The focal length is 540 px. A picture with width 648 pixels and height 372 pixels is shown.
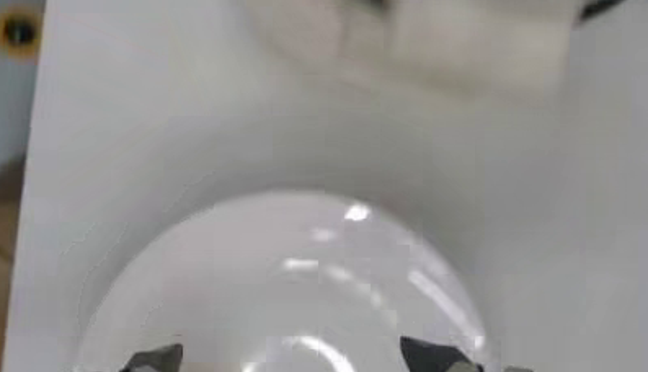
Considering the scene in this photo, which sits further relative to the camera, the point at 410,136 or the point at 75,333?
the point at 410,136

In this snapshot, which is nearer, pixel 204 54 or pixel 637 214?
pixel 204 54

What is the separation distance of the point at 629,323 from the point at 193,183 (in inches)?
15.03

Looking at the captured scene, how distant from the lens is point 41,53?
385 mm

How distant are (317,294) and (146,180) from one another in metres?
0.155

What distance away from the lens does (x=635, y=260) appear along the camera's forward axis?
47.7cm

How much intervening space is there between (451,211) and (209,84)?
216 millimetres

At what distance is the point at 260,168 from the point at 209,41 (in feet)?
0.343

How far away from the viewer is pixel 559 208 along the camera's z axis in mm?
466

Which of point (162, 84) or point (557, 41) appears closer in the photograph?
point (557, 41)

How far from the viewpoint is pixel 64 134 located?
0.383m

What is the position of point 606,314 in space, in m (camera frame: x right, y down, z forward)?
(0.236, 0.108, 0.467)

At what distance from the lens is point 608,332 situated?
0.466 metres

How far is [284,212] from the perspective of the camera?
0.393m

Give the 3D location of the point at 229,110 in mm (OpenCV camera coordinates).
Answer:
(-73, -58, 412)

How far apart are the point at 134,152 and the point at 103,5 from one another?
0.370ft

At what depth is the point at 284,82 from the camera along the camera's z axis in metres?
0.424

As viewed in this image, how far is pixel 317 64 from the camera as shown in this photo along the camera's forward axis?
43.1cm

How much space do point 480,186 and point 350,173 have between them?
110 millimetres

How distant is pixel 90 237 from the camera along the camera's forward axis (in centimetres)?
37.9

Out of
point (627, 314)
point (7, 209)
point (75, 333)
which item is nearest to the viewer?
point (75, 333)

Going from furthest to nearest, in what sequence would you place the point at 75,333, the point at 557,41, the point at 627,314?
the point at 627,314, the point at 75,333, the point at 557,41

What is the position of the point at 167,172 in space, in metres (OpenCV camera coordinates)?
(-0.118, -0.010, 0.397)
